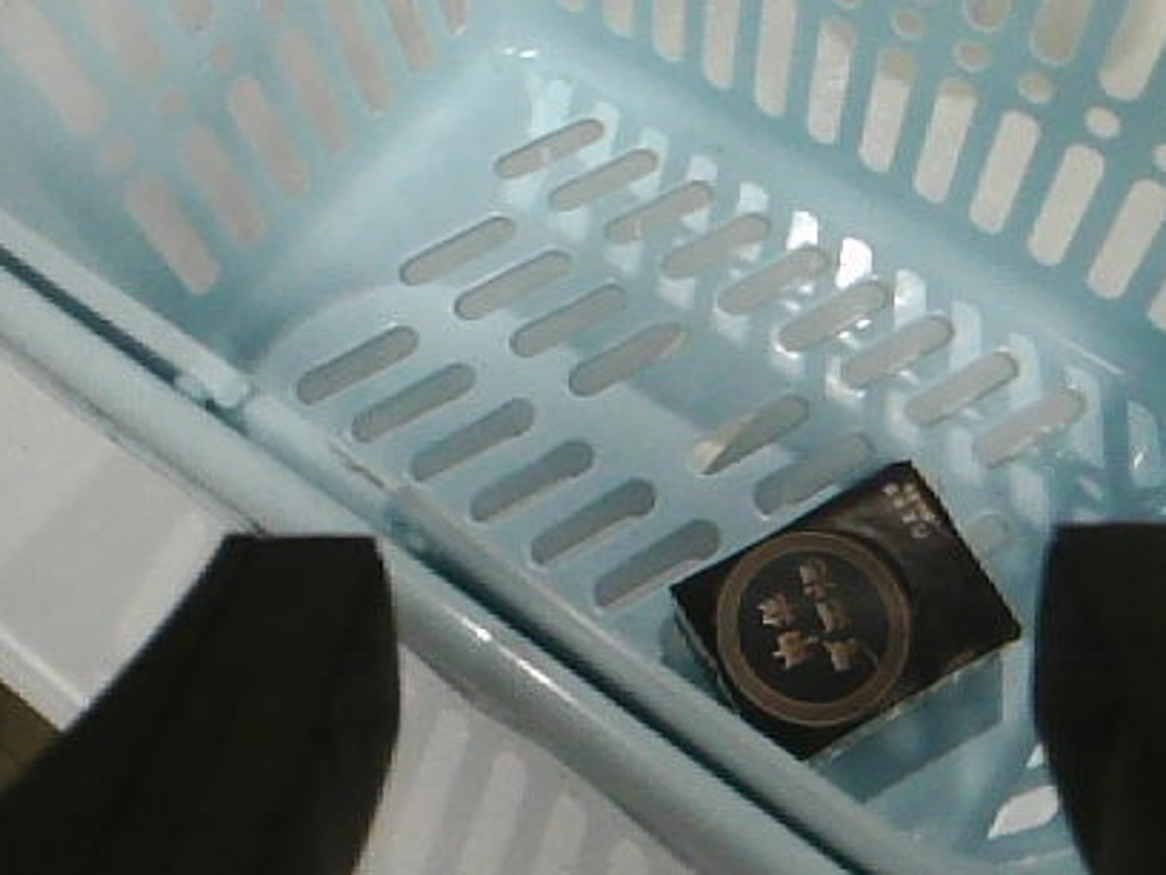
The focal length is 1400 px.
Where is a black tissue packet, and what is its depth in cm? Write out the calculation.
Pixel: (830, 621)
Opposite edges: (722, 682), (965, 543)
Size in the image = √((965 − 722)² + (682 − 543)²) = 280 px
Physical size ≈ 7.2 cm
Distance from the camera = focal length × physical size / size in the image = 1400 × 7.2 / 280 = 36.0 cm
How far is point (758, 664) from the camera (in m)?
0.35
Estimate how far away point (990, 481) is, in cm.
40.1
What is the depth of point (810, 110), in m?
0.43
